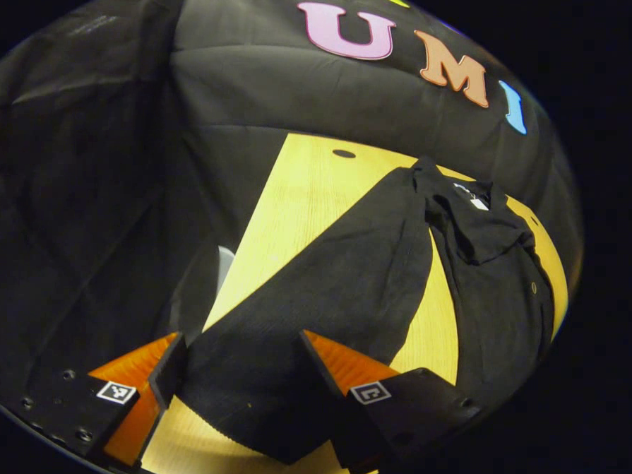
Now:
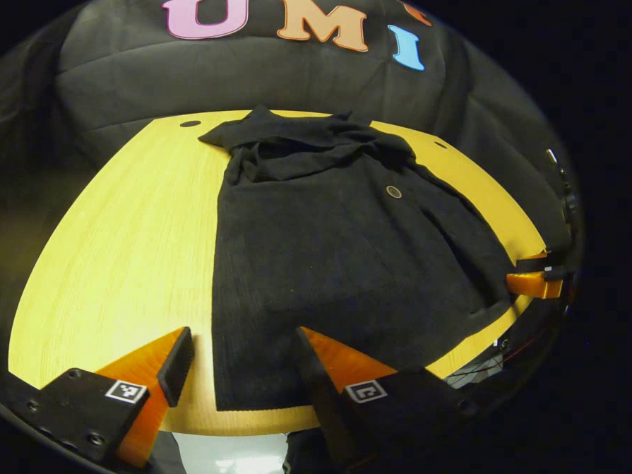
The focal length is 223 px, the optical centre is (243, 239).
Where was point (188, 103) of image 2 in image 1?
[324, 124]
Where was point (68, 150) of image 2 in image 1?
[173, 141]
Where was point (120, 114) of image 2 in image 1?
[246, 116]
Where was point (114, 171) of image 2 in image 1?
[291, 194]
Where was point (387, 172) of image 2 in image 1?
[519, 259]
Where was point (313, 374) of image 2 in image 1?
on the gripper
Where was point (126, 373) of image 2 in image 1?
on the gripper
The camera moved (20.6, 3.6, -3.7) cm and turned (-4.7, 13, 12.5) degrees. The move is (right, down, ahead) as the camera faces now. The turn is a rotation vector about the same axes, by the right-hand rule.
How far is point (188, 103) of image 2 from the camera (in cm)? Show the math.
Match in image 1: (324, 124)
Lens distortion: too large to triangulate
Depth ≈ 58.5 cm
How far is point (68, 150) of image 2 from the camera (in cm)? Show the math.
Match in image 1: (173, 141)
Lens distortion: too large to triangulate
Depth ≈ 57.0 cm
